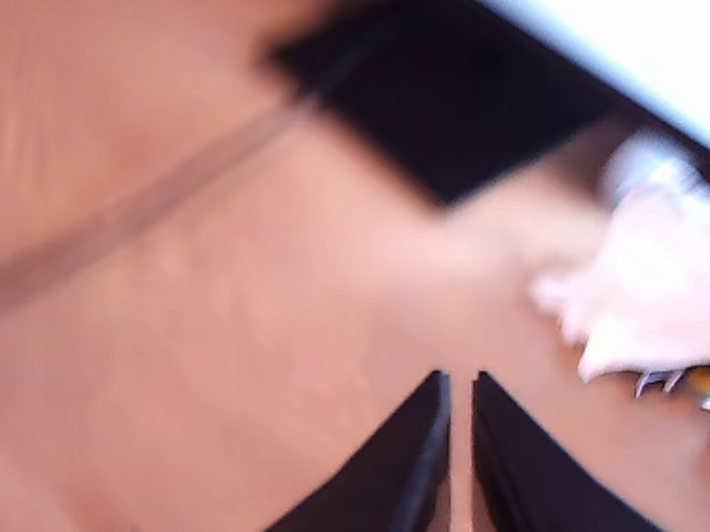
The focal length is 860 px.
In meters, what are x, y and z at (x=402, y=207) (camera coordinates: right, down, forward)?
(0.028, -0.035, 0.512)

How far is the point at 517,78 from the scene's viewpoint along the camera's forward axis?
59.7 cm

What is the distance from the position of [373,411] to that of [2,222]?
0.731 feet

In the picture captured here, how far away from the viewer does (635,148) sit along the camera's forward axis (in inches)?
20.24

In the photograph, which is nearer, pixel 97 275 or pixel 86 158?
pixel 97 275

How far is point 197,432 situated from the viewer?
1.324 feet

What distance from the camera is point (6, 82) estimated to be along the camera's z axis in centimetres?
55.4

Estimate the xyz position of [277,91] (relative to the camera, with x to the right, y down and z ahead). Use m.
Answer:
(-0.051, -0.115, 0.571)

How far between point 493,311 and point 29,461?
0.231m

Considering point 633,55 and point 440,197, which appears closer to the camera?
point 633,55

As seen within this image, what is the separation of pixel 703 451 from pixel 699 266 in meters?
0.093

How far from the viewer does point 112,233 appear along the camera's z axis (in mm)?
478

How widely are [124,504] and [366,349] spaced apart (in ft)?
0.431

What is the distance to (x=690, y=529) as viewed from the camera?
39.1 cm

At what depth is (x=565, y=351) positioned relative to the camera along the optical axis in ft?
1.479

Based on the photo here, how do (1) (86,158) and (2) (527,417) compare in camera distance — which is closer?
(2) (527,417)

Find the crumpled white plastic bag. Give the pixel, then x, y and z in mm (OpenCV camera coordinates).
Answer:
(680, 279), at (169, 7, 434)

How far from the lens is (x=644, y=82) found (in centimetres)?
39.1
